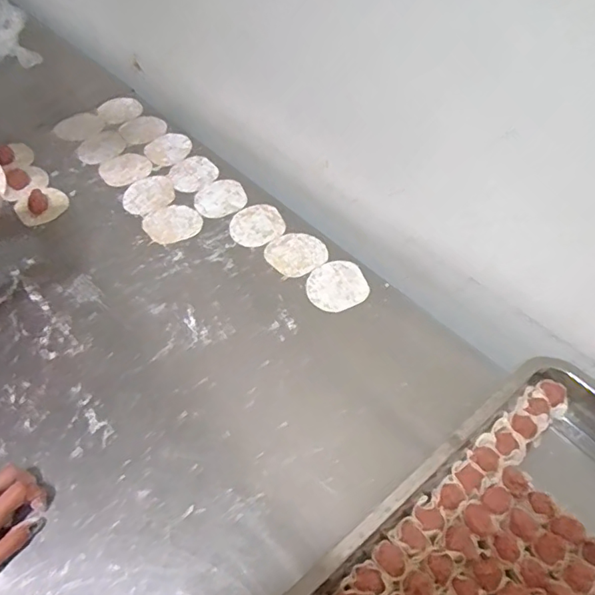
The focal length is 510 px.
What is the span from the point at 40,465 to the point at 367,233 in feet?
1.68

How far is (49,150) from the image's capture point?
0.88m

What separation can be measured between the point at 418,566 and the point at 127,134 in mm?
807

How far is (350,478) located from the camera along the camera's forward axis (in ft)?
1.80

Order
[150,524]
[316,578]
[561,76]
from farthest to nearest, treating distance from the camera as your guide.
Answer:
[561,76] → [150,524] → [316,578]

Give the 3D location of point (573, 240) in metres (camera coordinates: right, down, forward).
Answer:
(0.300, -0.063, 0.574)

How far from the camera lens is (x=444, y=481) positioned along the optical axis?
0.52 metres

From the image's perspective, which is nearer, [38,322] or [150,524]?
[150,524]

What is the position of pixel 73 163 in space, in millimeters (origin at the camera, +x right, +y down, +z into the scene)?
(-388, -232, 852)

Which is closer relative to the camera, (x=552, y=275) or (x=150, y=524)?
(x=150, y=524)

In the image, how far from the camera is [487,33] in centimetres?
62.6

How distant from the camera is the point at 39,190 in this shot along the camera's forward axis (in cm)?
80.5

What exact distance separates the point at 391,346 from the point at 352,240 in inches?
7.23

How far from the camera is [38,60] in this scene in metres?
1.08

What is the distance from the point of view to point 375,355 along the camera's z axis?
0.64 metres

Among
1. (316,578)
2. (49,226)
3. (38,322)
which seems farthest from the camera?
(49,226)

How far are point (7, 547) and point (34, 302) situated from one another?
31.9 cm

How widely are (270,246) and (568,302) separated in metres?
0.38

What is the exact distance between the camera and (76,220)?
783mm

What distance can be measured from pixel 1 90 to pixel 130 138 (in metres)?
0.44

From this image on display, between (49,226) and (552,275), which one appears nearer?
(552,275)

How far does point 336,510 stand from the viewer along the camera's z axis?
1.733 ft

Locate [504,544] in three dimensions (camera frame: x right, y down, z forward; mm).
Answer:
(189, 227, 482)
